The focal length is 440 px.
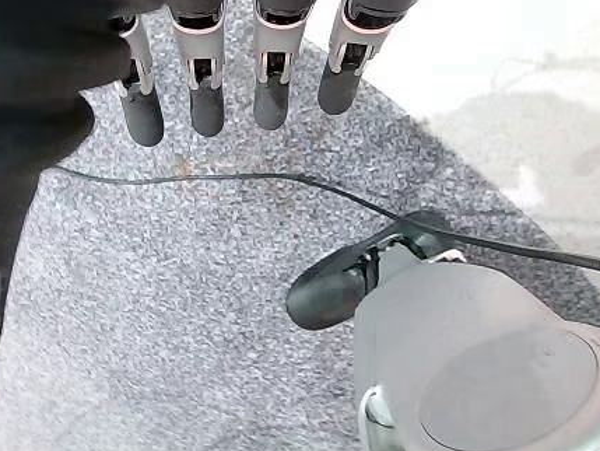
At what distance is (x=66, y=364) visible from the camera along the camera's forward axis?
0.608m

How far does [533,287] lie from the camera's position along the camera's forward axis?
0.533 metres

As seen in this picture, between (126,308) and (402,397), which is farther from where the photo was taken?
(126,308)

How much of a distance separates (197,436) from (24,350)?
0.291 meters

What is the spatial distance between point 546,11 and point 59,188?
625 millimetres

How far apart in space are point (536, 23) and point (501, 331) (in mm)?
450

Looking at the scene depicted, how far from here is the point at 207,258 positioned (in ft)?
1.841

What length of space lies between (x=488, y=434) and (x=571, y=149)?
0.460 meters

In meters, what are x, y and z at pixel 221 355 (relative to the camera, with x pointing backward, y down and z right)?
(-0.566, 0.168, -0.101)

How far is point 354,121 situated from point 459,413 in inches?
16.32

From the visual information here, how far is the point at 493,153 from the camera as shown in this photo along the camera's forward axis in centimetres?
52.1

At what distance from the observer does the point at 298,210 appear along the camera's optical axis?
0.544 meters

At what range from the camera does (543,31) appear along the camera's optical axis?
0.518 m

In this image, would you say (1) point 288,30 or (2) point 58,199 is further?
(2) point 58,199

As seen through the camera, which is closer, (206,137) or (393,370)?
(393,370)

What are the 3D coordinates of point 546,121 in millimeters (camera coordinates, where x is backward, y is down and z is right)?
(-518, -111, 257)

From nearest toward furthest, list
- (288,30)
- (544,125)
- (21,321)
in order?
1. (288,30)
2. (544,125)
3. (21,321)

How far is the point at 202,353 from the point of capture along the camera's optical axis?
0.570 m

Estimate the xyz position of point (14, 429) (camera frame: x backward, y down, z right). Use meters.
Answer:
(-0.634, 0.316, -0.439)

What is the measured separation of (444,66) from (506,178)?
0.464 ft

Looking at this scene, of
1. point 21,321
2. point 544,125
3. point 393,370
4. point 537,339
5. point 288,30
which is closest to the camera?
point 288,30

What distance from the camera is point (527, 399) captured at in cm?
14.7

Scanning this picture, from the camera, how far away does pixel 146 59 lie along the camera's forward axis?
123 mm
